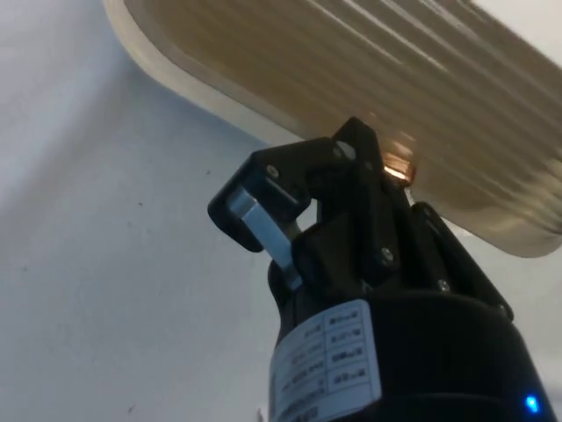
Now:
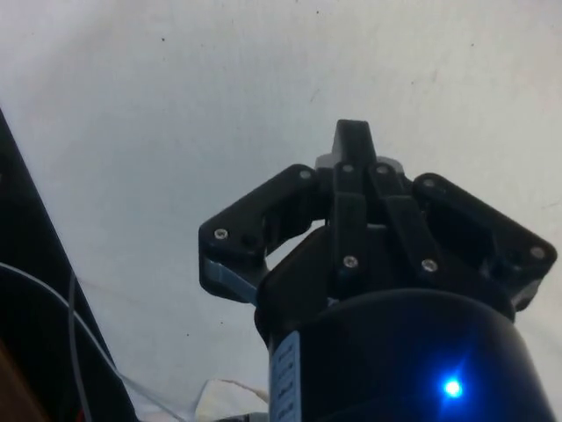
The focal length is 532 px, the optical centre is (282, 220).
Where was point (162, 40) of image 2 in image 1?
[25, 269]
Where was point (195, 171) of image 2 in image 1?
[71, 368]
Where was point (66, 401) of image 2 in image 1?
out of view
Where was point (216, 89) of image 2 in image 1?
[77, 298]
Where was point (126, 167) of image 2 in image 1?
[7, 376]
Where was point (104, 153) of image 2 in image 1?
out of view
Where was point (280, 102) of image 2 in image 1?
[134, 299]
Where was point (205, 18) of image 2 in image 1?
[59, 249]
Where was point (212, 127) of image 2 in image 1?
[80, 329]
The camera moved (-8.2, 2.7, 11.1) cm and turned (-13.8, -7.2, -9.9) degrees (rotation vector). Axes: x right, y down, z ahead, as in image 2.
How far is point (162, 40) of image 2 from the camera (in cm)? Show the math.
Match in image 1: (25, 269)
Lens distortion: small
With the camera's turn undone = (25, 269) rotated by (13.8, 7.2, 9.9) degrees = (106, 103)
Shift in y = 103 - 40 = 63 px
Pixels from centre = 103 - 220 = -117 px
Depth = (focal length * move down - pixels from centre * move ahead) / shift = (532 * 2.7 - (-117) * 11.1) / 63 = (1436.4 - (-1298.7)) / 63 = 2735.1 / 63 = 43.4 cm
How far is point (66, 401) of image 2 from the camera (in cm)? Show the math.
Match in image 1: out of view, so can't triangulate
Depth: about 96.3 cm
